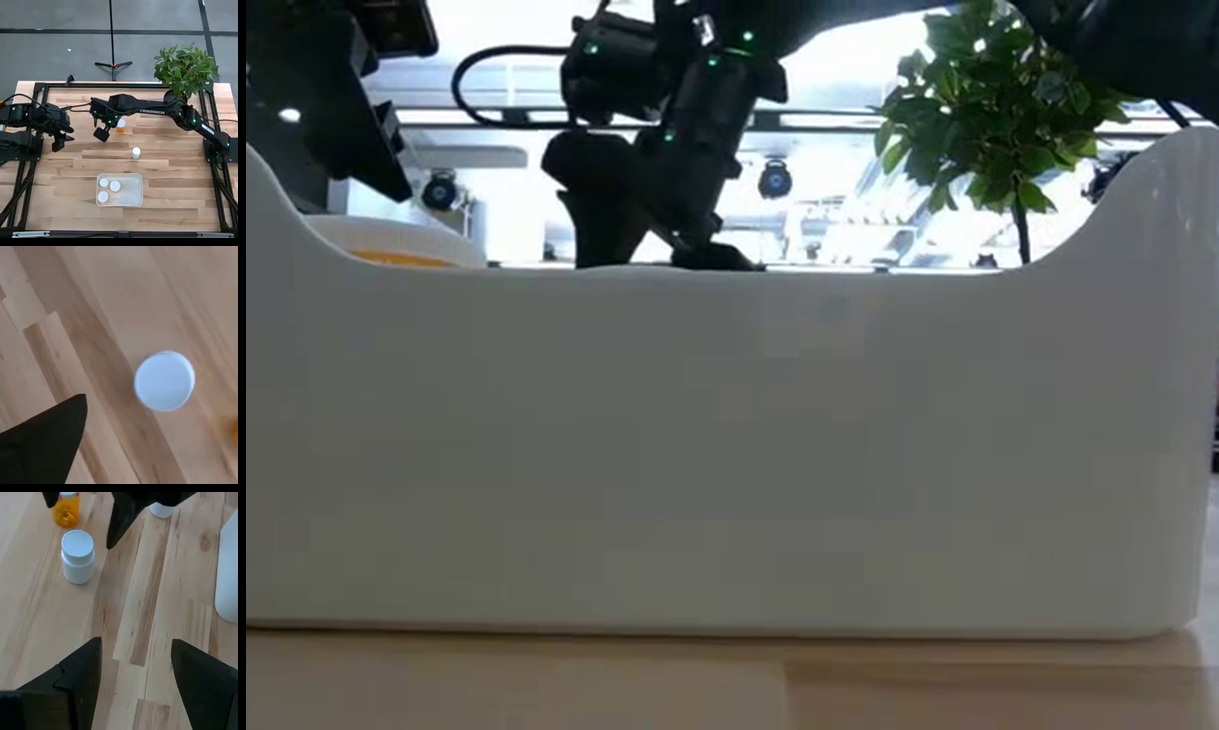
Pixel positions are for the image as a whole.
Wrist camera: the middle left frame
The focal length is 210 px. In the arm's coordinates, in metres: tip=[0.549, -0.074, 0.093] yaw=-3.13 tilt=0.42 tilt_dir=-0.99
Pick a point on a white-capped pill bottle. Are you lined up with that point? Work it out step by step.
White-capped pill bottle: at (164, 380)
Spot straight below the gripper: (171, 395)
Error right in the picture ≈ -0.005 m
Error up in the picture ≈ 0.009 m
Picture right, in the arm's axes = (cos(yaw), sin(yaw)) = (cos(-3.13), sin(-3.13)) = (-1.000, -0.012)
Picture up, in the arm's axes = (-sin(yaw), cos(yaw)) = (0.012, -1.000)
Move = error right × picture right + error up × picture up = -0.005 × (-1.000, -0.012) + 0.009 × (0.012, -1.000) = (0.005, -0.009) m
Goal = tip + move = (0.549, -0.074) + (0.005, -0.009) = (0.554, -0.083) m
Distance to move = √(0.005² + (-0.009)²) = 0.010 m
Lined up (within 0.02 m)? 0.010 < 0.02, so yes
